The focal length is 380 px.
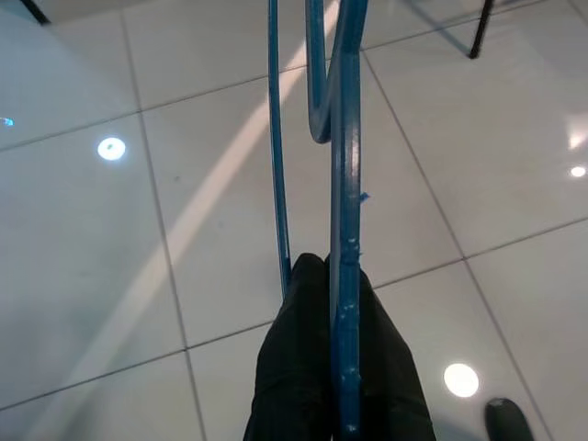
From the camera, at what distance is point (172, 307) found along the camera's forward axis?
67.5 cm

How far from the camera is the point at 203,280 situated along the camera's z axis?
69.0 cm

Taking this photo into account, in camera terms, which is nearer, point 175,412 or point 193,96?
point 175,412

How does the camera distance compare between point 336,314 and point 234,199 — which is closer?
point 336,314

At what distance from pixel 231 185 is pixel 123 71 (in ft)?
1.277

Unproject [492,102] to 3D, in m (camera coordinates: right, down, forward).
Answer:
(0.437, -0.267, 0.828)

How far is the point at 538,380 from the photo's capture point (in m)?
0.611

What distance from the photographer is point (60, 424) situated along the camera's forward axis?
61.8 cm

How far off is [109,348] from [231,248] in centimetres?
27.6

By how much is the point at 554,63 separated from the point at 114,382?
1.143 metres

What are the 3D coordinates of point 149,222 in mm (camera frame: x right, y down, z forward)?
(-294, 3, 730)

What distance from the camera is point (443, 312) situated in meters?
0.649

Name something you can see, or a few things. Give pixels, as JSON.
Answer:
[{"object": "thin blue wire hanger", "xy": [343, 165]}]

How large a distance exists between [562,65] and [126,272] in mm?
1060

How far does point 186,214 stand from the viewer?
0.734 metres

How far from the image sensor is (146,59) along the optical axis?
0.850 m

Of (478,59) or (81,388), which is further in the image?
(478,59)

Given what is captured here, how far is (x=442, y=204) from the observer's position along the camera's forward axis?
2.386ft
